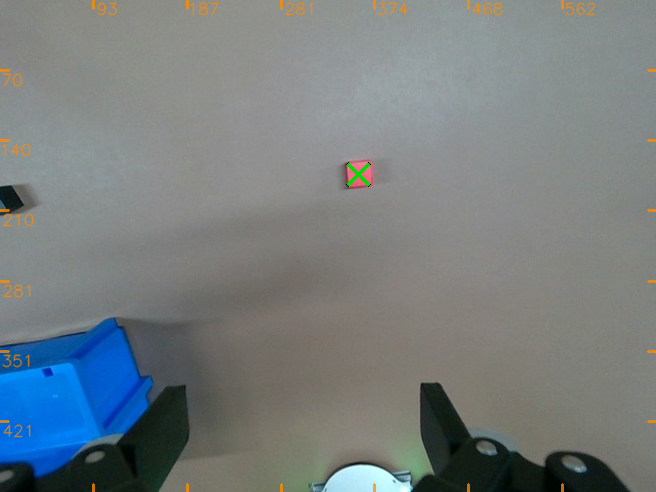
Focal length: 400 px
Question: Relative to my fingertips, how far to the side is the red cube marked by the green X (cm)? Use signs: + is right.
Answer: +5.4

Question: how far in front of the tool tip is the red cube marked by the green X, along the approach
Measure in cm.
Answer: 41.3

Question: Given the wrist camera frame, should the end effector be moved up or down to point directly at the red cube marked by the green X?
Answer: up

